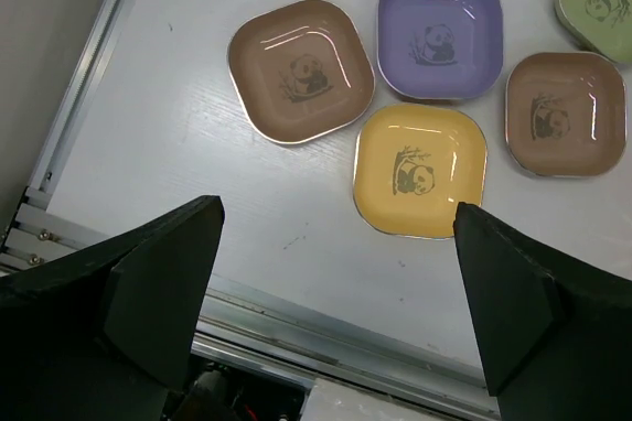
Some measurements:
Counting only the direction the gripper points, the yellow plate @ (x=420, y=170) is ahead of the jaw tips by 22.8 cm.
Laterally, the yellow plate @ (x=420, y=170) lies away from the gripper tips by 8.2 cm to the right.
